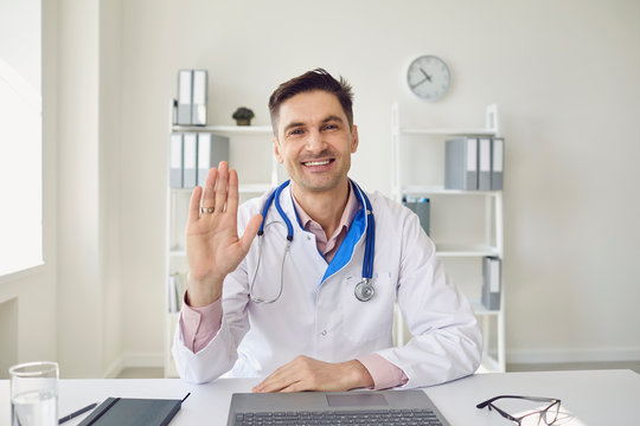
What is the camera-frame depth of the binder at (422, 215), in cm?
321.1
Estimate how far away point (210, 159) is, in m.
3.012
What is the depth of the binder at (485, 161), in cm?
312.9
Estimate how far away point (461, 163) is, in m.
3.125
